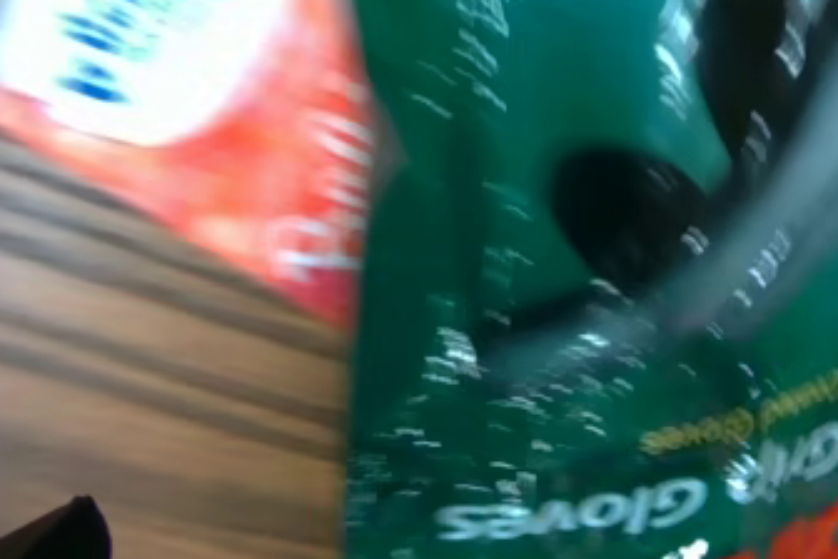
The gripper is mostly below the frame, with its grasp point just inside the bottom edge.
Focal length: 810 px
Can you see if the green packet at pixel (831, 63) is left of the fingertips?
No
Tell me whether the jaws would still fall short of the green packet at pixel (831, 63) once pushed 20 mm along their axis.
Yes
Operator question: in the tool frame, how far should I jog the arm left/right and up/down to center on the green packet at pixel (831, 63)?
Right: 49 mm; up: 46 mm
